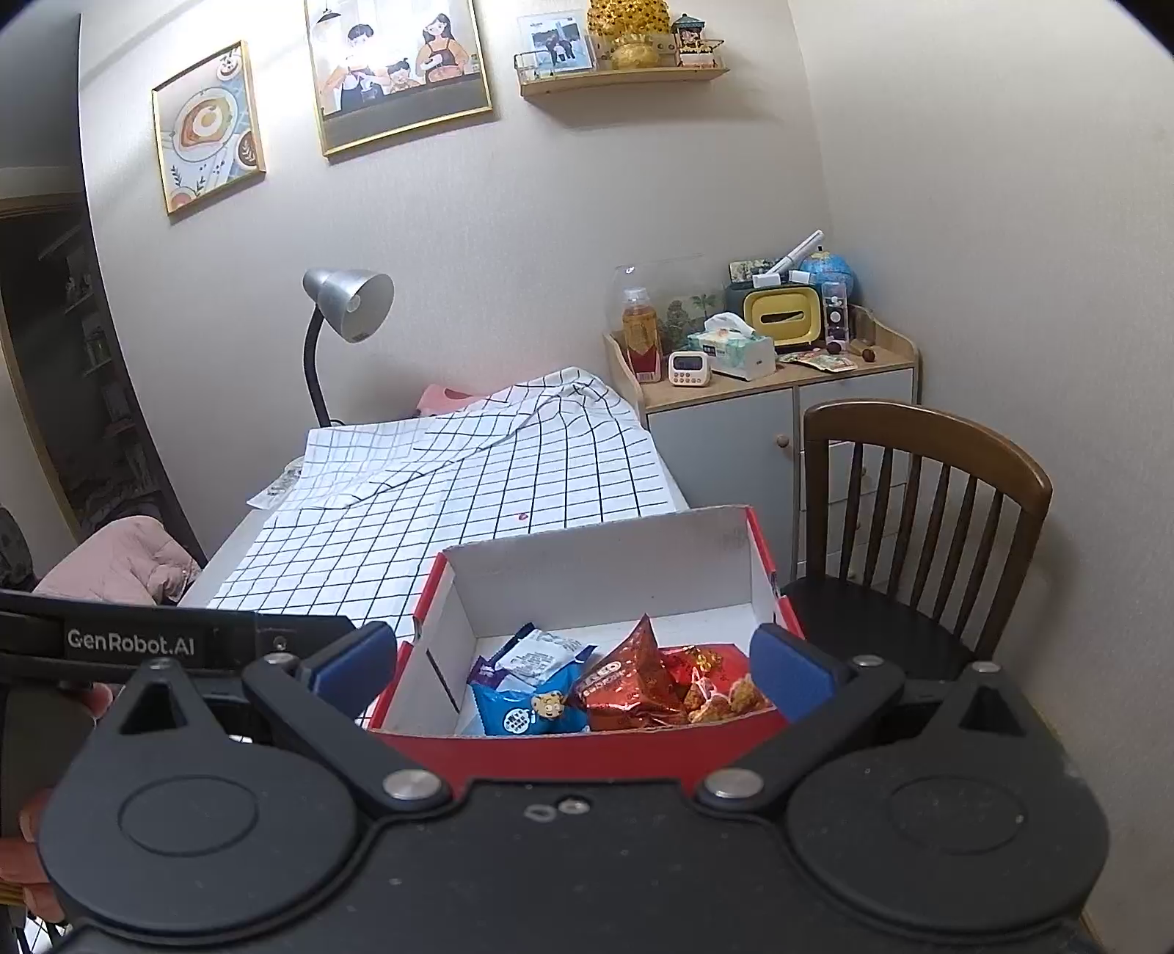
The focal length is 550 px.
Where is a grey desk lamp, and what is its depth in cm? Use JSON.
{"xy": [352, 299], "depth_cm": 86.0}
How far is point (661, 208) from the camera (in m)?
1.103
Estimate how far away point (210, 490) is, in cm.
129.8
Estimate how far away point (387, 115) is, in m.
0.932
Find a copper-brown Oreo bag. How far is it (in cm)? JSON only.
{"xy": [629, 690], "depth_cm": 31.6}
